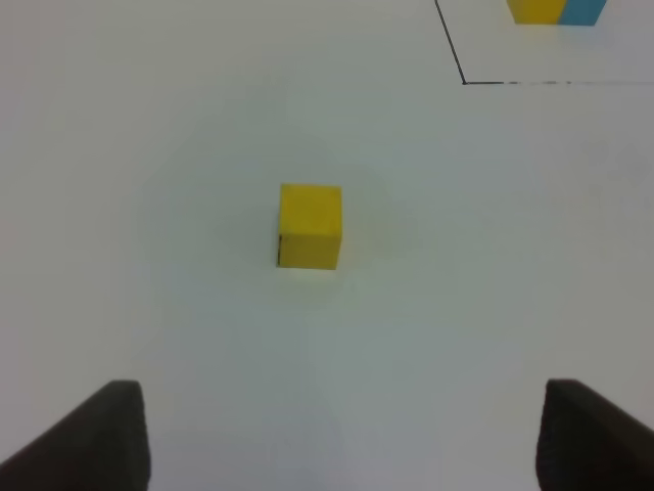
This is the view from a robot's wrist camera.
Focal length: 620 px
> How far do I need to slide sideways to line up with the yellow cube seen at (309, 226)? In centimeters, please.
1.6 centimeters to the left
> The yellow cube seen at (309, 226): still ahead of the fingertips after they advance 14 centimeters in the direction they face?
yep
